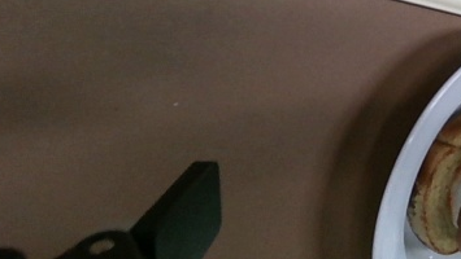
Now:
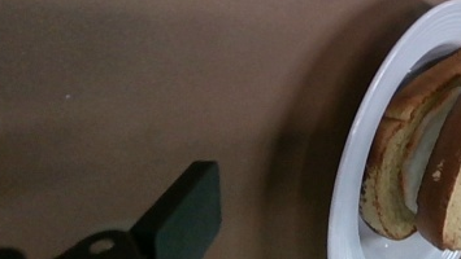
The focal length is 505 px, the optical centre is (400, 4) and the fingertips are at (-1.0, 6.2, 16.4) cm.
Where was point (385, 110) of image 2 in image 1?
[437, 135]
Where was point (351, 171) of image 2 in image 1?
[399, 186]
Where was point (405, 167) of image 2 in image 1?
[454, 189]
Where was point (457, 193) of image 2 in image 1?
out of view
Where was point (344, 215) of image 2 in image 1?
[391, 225]
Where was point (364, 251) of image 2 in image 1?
out of view
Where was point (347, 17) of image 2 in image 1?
[410, 48]
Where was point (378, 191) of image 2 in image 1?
[426, 207]
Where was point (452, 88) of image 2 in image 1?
out of view
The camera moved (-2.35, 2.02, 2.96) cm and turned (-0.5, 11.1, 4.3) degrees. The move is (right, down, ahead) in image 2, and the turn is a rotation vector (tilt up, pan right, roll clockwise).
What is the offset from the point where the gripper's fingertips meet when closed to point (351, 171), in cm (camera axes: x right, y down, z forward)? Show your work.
Same point in image 1: (399, 186)
Lens distortion: small
Corrected for the turn = (399, 186) rotated by (0.5, -11.1, -4.3) degrees = (314, 187)
Parallax in x = 314 - 351 = -37 px
Pixels from centre = 314 - 400 = -86 px
Depth = (focal length * move right - pixels from centre * move ahead) / parallax = (505 * (-2.35) - (-86) * 2.96) / (-37) = (-1186.75 - (-254.56)) / (-37) = -932.19 / (-37) = 25.2 cm
Right of the camera = (x - centre x) * depth / focal length = (351 - 400) * 25.2 / 505 = -2.4 cm
Down from the camera = (y - centre y) * depth / focal length = (171 - 4) * 25.2 / 505 = 8.3 cm
From the fingertips = (right, down, depth) - fingertips = (-2.4, 8.3, 25.2) - (-1.0, 6.2, 16.4) = (-1.4, 2.1, 8.8) cm
If I closed now, would that point be between the fingertips? no
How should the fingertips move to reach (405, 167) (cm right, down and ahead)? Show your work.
Same point in image 1: (454, 189)
Lens distortion: small
Corrected for the turn = (454, 189) rotated by (0.5, -11.1, -4.3) degrees = (369, 182)
Parallax in x = 369 - 405 = -36 px
Pixels from centre = 369 - 400 = -31 px
Depth = (focal length * move right - pixels from centre * move ahead) / parallax = (505 * (-2.35) - (-31) * 2.96) / (-36) = (-1186.75 - (-91.76)) / (-36) = -1094.99 / (-36) = 30.4 cm
Right of the camera = (x - centre x) * depth / focal length = (405 - 400) * 30.4 / 505 = 0.3 cm
Down from the camera = (y - centre y) * depth / focal length = (167 - 4) * 30.4 / 505 = 9.8 cm
From the fingertips = (right, down, depth) - fingertips = (0.3, 9.8, 30.4) - (-1.0, 6.2, 16.4) = (1.3, 3.6, 14.0) cm
If I closed now, would that point be between the fingertips? no
